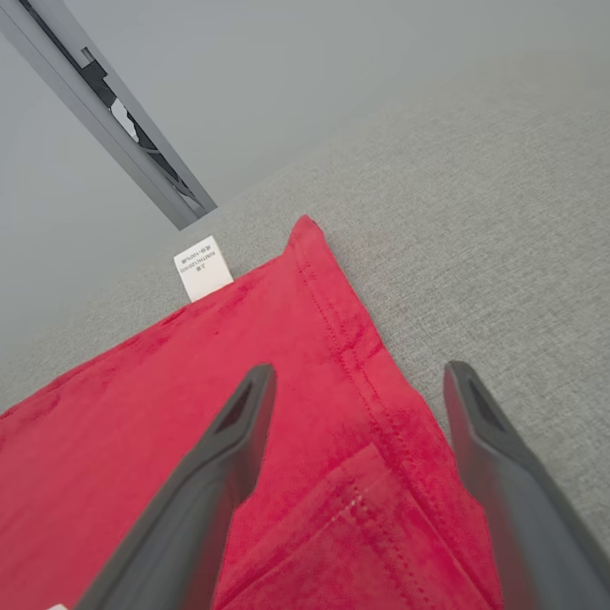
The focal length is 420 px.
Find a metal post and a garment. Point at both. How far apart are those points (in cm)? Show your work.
Metal post: at (100, 110), depth ≈ 52.7 cm
Garment: at (168, 407), depth ≈ 18.3 cm
Gap across the image ≈ 40.4 cm
Depth gap = 52.7 − 18.3 = 34.4 cm
Straight-line distance = √(gap across the image² + depth gap²) = √(40.4² + 34.4²) = 53.1 cm
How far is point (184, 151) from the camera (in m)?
0.586
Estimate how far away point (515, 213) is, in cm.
18.4
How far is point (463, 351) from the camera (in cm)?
14.8
